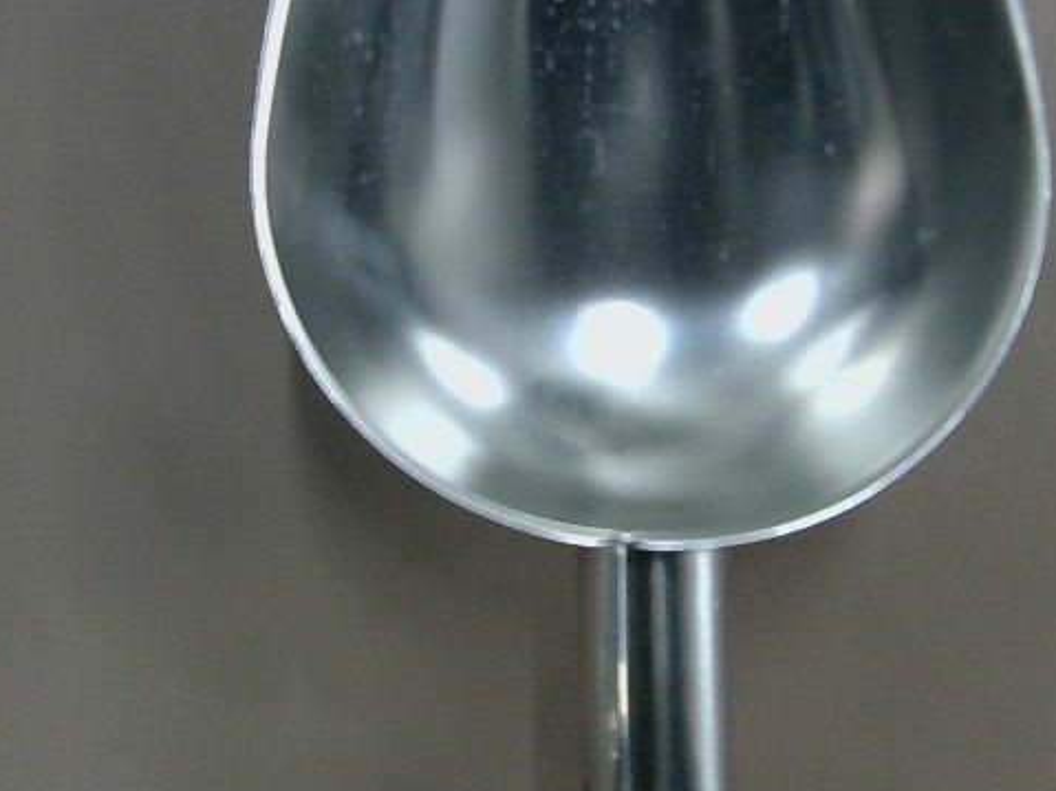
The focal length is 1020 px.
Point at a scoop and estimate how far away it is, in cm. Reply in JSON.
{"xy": [651, 177], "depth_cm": 15.7}
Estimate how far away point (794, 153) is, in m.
0.156
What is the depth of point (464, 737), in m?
0.175
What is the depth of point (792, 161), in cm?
15.6
